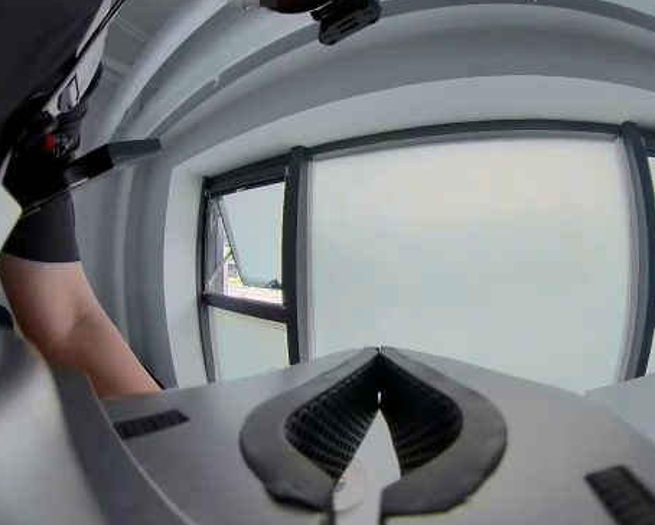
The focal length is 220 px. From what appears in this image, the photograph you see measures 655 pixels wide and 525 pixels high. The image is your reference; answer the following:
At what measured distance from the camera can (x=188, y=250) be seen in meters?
1.475

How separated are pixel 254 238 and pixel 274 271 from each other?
275 mm

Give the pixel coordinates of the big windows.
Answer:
(469, 267)

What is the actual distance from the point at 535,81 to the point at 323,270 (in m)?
1.175

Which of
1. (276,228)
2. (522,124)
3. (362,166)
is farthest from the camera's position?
(276,228)

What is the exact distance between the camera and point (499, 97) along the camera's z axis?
46.6 centimetres

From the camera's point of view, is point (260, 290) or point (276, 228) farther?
point (260, 290)

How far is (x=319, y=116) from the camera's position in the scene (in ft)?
2.520

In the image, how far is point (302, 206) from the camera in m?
1.092

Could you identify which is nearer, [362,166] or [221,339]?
[362,166]

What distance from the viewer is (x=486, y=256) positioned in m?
0.730

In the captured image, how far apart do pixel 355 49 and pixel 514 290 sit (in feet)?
3.824

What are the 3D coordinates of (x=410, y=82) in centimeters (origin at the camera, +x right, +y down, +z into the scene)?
(24.1, -57.7, 52.4)

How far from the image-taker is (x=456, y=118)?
2.166 feet

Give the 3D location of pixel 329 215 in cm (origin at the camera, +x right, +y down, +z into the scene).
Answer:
(0.7, -23.5, 108.9)

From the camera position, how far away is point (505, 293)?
697mm

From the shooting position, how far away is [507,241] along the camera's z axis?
68.3 cm

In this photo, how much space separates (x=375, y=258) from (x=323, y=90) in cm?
74.3
